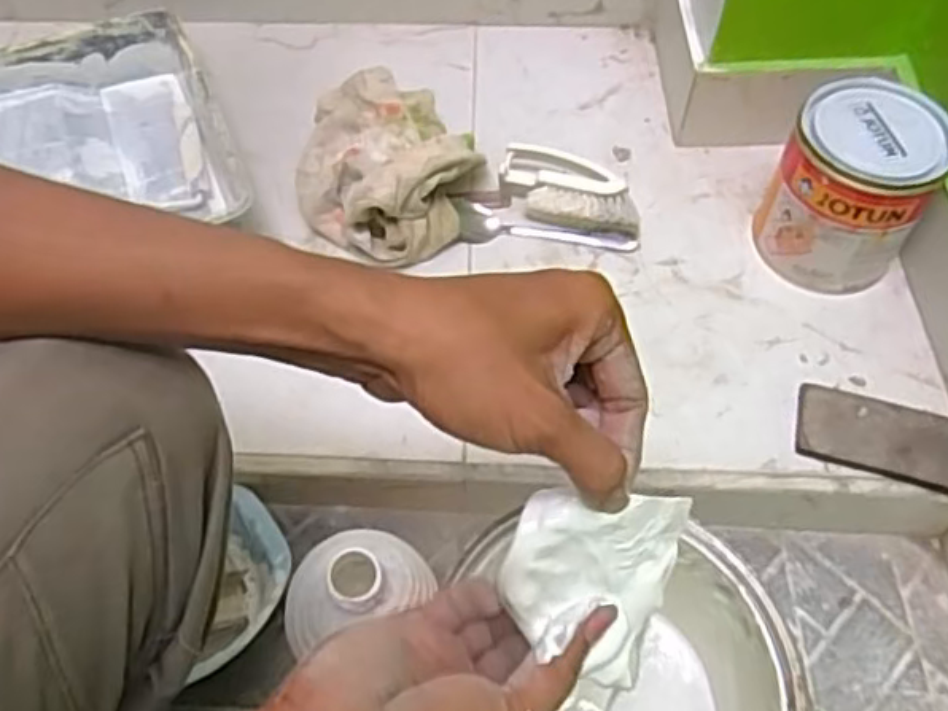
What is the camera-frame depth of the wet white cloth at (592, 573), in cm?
35.8
